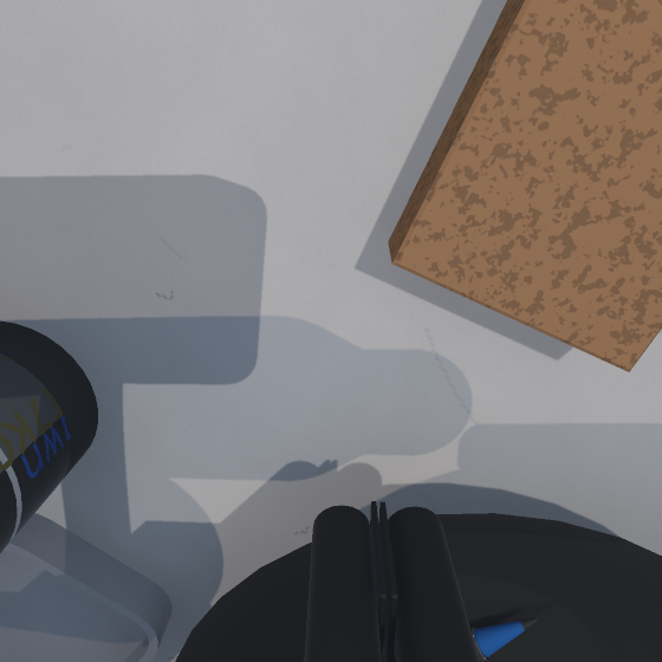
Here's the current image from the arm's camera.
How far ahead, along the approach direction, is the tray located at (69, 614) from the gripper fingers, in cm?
3.5 centimeters
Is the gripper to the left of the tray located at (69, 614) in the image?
no
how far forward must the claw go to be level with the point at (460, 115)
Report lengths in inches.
0.6 inches
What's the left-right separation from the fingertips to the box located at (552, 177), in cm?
right: 3.0 centimeters
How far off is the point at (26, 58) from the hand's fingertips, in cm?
12.9 centimeters
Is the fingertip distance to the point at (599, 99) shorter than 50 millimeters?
no
